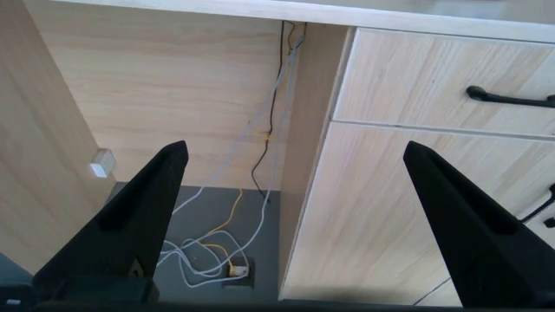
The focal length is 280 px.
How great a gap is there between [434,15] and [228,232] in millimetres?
1083

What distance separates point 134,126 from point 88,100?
16.9 centimetres

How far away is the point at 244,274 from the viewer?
1133 mm

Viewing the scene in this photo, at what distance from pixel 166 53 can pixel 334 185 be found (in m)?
0.698

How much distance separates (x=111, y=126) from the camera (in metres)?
1.127

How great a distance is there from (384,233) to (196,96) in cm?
73.9

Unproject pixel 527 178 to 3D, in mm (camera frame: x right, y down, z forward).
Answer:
(413, 9, 490)

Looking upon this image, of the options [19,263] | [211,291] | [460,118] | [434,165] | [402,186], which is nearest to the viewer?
[434,165]

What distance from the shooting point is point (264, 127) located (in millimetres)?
1096

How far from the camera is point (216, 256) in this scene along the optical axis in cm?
117.0

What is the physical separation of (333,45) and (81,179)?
3.619 ft

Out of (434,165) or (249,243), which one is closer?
(434,165)

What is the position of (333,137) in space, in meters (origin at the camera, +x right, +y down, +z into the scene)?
(0.083, -0.048, 0.431)

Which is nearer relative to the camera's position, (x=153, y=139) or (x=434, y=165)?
(x=434, y=165)

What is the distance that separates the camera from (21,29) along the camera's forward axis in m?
0.816

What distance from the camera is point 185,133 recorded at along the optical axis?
113.9 cm

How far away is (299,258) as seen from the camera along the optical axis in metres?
0.753

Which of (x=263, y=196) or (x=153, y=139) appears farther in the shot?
(x=263, y=196)

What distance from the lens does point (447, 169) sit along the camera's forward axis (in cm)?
10.7

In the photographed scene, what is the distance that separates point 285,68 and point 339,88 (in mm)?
572

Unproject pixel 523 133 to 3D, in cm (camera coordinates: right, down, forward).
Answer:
(34.6, -5.6, 41.7)

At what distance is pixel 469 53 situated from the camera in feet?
1.080

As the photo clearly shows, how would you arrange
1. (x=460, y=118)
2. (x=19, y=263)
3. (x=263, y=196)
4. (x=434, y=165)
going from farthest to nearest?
(x=263, y=196)
(x=19, y=263)
(x=460, y=118)
(x=434, y=165)
